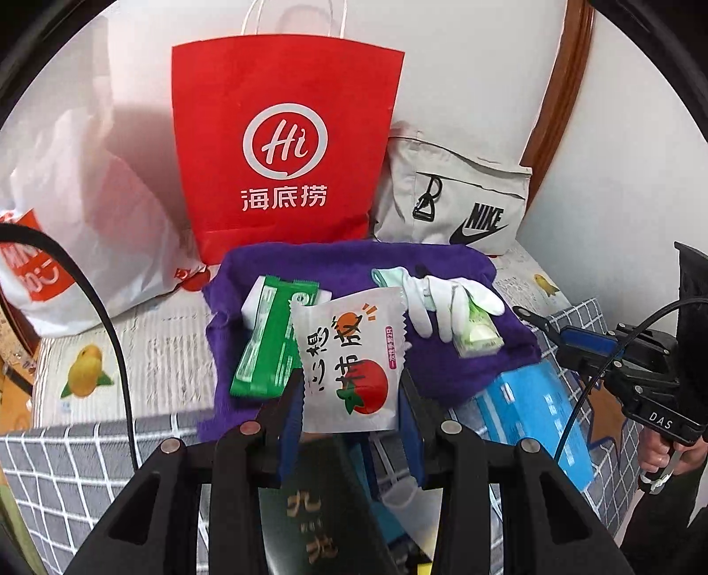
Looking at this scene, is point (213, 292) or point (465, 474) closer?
point (465, 474)

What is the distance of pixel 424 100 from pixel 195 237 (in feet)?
1.40

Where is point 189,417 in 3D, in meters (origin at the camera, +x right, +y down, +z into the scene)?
(-0.133, 0.092, 0.185)

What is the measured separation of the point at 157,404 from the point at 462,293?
341 millimetres

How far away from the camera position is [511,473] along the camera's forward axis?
62mm

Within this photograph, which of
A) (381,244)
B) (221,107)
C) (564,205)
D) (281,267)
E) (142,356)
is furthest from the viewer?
(564,205)

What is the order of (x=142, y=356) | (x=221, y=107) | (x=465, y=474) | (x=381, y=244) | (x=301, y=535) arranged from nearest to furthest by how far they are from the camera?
(x=465, y=474), (x=301, y=535), (x=221, y=107), (x=142, y=356), (x=381, y=244)

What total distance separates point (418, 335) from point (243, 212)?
24.1 centimetres

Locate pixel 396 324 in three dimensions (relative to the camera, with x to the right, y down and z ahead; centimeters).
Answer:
(2.2, 0.8, 12.6)

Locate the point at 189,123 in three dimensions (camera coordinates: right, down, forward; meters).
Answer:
(-0.151, -0.174, 0.180)

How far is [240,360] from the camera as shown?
21.0 cm

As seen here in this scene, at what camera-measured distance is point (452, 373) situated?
271 mm

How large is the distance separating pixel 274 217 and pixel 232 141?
0.11 metres

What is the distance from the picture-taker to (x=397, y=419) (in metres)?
0.11

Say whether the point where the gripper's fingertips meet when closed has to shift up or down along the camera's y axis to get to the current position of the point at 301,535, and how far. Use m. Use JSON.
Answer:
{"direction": "down", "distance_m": 0.098}

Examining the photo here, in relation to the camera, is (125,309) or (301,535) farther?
(125,309)

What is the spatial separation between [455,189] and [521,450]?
360mm

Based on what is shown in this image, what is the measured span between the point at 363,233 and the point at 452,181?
0.493 ft

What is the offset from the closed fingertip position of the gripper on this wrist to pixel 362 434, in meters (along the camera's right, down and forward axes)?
(0.012, 0.076, 0.089)

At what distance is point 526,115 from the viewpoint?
42.2 centimetres

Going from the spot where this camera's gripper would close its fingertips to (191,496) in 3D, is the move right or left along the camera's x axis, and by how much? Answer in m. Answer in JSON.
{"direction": "left", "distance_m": 0.046}

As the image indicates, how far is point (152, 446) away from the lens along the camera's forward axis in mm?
159

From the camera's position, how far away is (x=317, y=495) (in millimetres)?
134

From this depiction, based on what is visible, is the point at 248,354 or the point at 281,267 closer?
the point at 248,354

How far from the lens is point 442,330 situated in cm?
29.3

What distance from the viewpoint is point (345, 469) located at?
0.488 feet

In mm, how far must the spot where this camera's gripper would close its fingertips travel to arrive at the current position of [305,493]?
80
